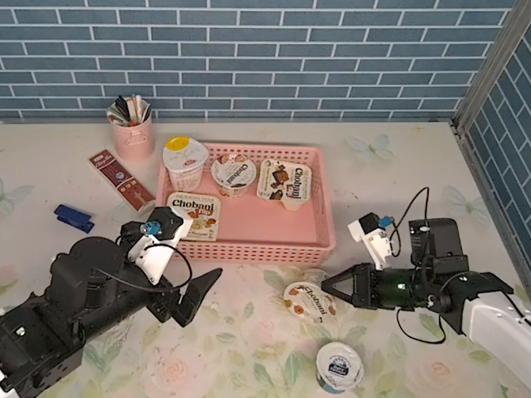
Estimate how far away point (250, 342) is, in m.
0.893
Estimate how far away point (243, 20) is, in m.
1.056
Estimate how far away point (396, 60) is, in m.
1.130
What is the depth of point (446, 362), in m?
0.872
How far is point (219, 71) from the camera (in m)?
1.159
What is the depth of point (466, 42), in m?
1.106
